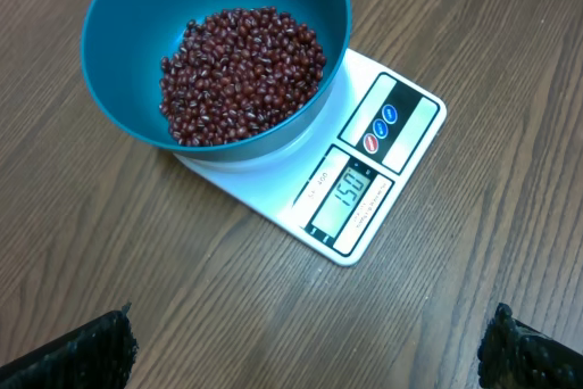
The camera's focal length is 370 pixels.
### How much reach is still needed along the approach axis to get level with the teal bowl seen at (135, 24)?
The along-axis distance from the fingertips to the teal bowl works out to 8.6 in.

### For the next grasp on the teal bowl, shift left or shift right?
The teal bowl is positioned to the gripper's left.

### Compute the up-down displacement of the teal bowl from the gripper's pointing axis in the gripper's own frame.
The up/down offset of the teal bowl from the tool axis, in the tool frame, is 2.8 in up.

### Could you estimate how far the display seen at (350, 188) is from the camera?
The distance between the lens and the display seen at (350, 188) is 10.9 in.

